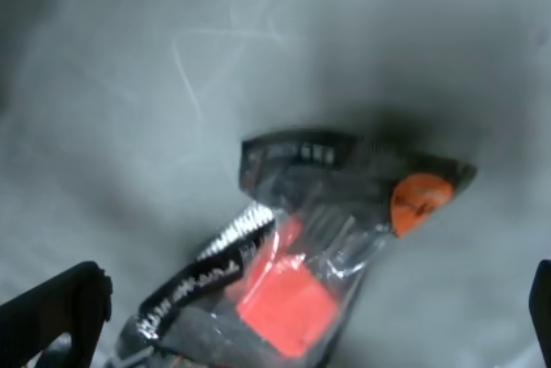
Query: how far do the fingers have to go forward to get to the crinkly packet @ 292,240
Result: 0.024 meters
